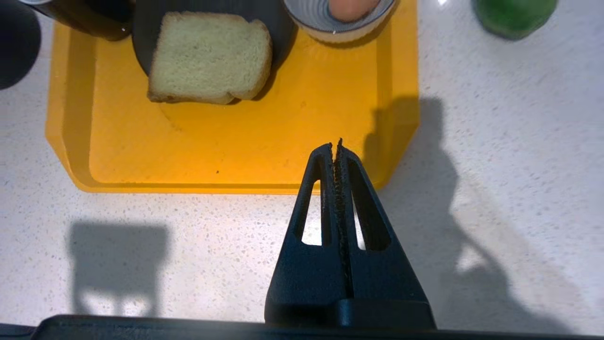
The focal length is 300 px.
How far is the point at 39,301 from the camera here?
1.235 feet

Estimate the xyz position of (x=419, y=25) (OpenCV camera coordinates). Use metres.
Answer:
(0.126, -0.159, 0.332)

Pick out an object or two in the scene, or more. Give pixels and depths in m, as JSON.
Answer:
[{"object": "yellow tray", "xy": [245, 155], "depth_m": 0.349}]

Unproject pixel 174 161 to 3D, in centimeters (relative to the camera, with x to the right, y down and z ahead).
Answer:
(-15.4, -1.1, 36.3)

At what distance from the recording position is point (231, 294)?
338 millimetres

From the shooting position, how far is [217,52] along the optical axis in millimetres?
332

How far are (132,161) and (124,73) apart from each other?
0.114 m

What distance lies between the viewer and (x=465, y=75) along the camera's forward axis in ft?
1.047

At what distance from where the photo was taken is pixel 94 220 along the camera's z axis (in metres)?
0.374

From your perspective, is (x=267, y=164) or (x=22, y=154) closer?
(x=267, y=164)

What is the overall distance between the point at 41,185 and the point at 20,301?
145 millimetres

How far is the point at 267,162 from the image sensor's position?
34.4 cm

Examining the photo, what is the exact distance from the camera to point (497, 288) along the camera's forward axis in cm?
29.6

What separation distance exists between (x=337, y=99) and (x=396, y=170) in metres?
0.101

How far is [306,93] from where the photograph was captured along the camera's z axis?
1.128 feet

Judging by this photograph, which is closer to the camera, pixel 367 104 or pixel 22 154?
pixel 367 104

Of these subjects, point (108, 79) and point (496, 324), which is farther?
point (108, 79)

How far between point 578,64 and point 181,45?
0.413 m
